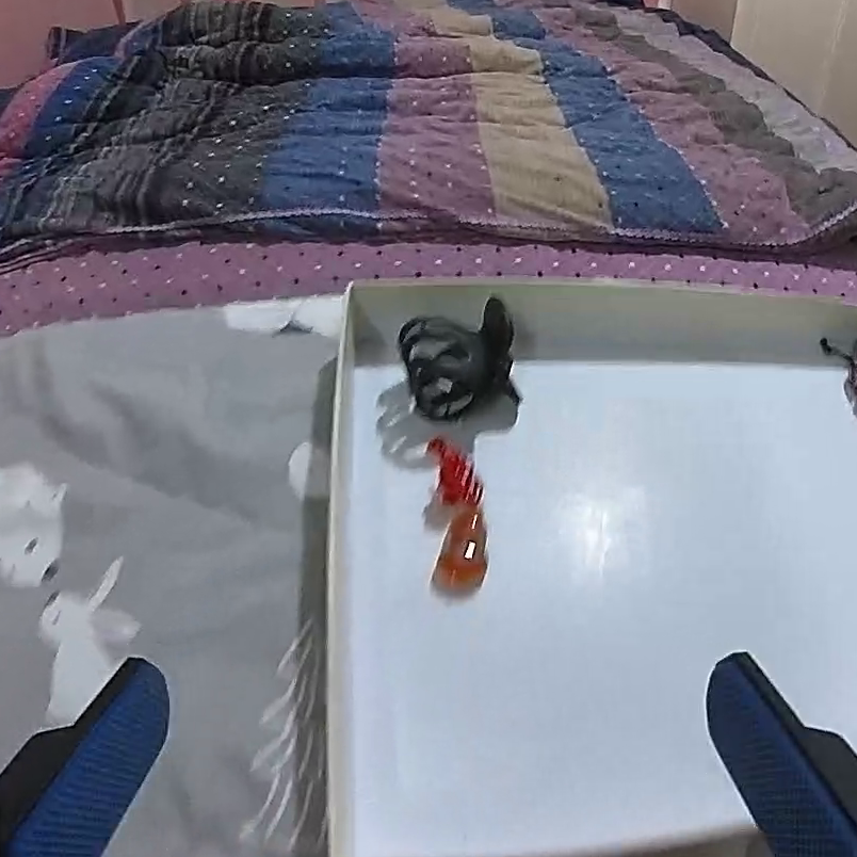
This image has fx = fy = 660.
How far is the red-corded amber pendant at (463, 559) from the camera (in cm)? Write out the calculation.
Actual size ~ 3.4 cm
Endpoints: (452, 593), (480, 509)
Size in pixels = sqrt((480 - 452)**2 + (593 - 509)**2) = 89 px
Depth = focal length * actual size / size in pixels = 660 * 3.4 / 89 = 25.2 cm
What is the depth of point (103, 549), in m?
0.241
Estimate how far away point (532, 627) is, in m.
0.227
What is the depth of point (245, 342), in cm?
31.1
